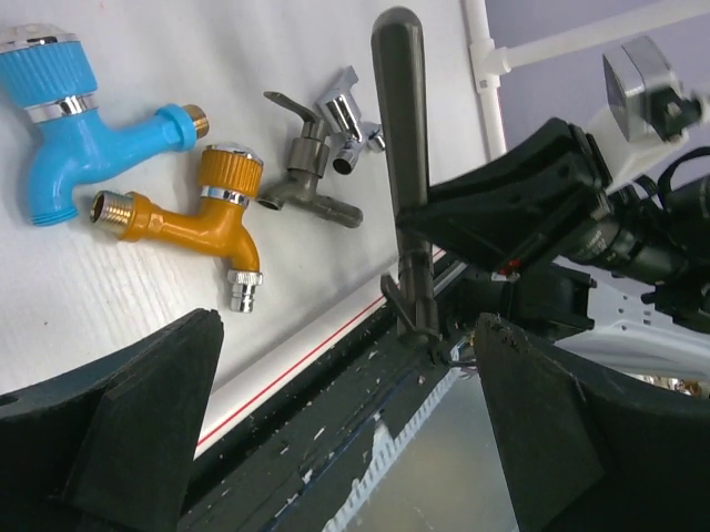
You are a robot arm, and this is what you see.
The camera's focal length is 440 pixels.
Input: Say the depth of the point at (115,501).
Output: Around 0.084 m.
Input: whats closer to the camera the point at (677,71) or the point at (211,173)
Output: It looks like the point at (211,173) is nearer.
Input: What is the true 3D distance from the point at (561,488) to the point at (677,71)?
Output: About 0.706 m apart.
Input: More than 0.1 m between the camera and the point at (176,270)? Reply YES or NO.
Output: YES
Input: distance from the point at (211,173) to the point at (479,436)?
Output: It's about 0.532 m.
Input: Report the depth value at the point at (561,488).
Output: Looks like 0.089 m.
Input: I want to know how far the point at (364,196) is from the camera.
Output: Its depth is about 0.420 m.
